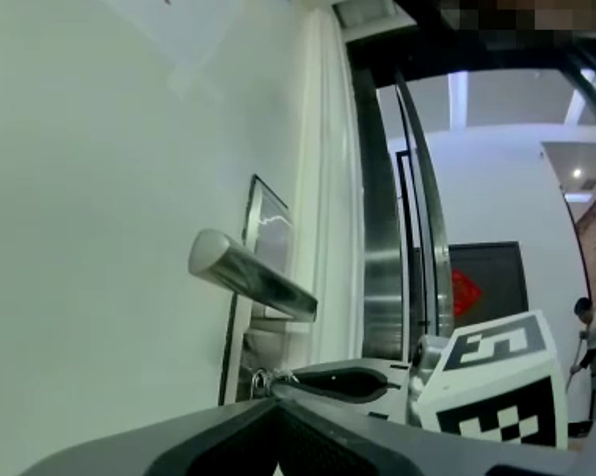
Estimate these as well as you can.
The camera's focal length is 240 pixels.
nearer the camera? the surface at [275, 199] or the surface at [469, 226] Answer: The surface at [275, 199].
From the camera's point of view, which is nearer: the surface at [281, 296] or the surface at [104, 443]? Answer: The surface at [104, 443].
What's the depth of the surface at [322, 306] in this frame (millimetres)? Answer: About 269 millimeters.
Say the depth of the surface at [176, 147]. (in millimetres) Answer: About 158 millimeters.
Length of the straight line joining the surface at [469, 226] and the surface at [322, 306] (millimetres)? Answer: About 2937 millimeters.
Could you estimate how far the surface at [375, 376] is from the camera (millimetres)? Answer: About 159 millimeters.
